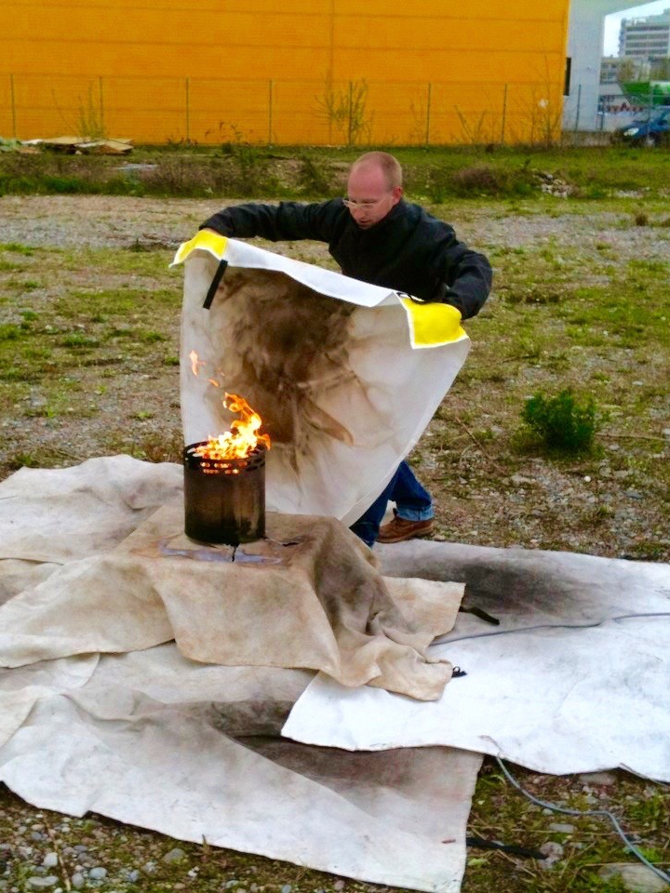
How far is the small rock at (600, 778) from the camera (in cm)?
355.7
